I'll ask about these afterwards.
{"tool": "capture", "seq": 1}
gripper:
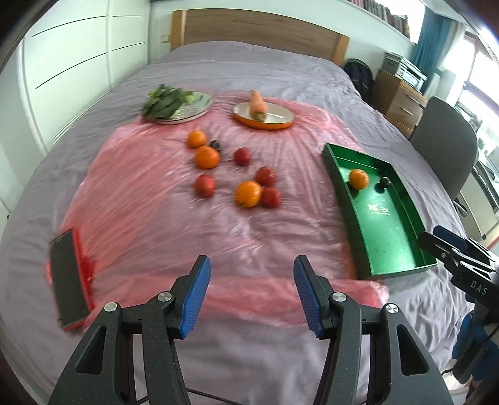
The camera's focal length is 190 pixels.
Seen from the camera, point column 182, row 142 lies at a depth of 36.4 centimetres.
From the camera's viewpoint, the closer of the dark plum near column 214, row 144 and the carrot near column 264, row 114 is the dark plum.
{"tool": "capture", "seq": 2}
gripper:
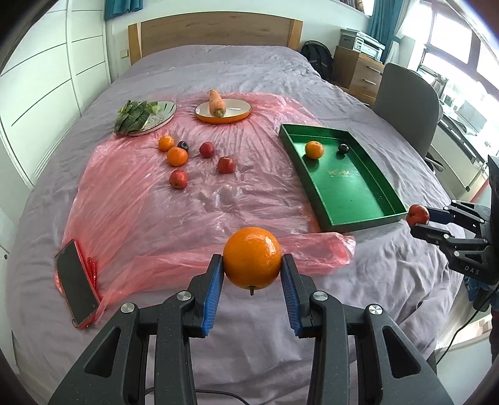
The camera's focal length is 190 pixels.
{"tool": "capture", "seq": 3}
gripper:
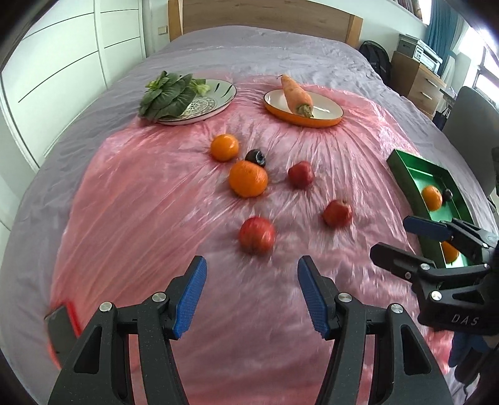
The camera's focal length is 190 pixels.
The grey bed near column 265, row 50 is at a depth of 70.2 centimetres.
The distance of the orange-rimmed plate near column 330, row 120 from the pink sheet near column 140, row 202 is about 33.3 centimetres.
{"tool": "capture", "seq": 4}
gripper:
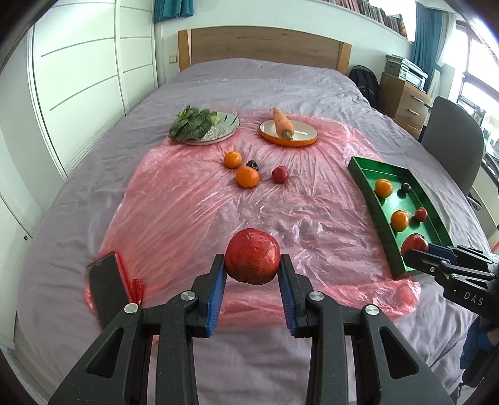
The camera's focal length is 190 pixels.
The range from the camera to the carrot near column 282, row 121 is 47.8 centimetres.
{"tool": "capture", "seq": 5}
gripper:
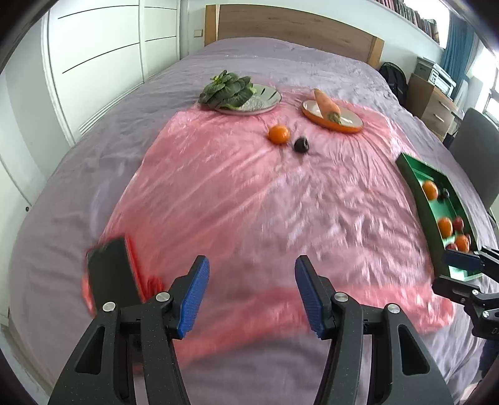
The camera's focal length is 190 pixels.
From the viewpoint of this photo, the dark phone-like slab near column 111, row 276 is 16.7 centimetres away.
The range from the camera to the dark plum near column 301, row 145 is 31.0 centimetres.
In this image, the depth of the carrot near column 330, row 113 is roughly 38.2 centimetres.
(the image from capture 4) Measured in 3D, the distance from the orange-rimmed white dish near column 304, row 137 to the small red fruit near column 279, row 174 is 21.6 centimetres.
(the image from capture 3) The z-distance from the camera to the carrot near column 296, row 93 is 30.7 centimetres.
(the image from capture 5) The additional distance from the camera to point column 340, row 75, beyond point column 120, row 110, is 44.3 centimetres.
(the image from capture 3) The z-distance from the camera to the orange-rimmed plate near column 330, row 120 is 30.3 centimetres.
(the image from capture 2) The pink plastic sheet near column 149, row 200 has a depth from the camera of 30.7 centimetres.
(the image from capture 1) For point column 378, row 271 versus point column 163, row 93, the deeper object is point column 163, row 93.
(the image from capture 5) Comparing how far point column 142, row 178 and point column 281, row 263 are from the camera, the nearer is point column 281, row 263.
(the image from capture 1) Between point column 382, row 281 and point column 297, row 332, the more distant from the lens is point column 382, row 281.
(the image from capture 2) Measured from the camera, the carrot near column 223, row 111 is 48.1 centimetres away.
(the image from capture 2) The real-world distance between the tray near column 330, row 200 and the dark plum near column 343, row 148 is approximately 18.6 centimetres.
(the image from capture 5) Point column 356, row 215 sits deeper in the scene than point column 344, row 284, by 5.5 centimetres.
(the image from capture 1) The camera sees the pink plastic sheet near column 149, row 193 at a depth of 27.2 centimetres.
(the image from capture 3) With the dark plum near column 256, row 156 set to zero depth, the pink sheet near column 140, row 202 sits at -4.2 centimetres.
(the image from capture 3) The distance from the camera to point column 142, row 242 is 16.9 centimetres.
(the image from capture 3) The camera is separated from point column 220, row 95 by 37.7 centimetres.
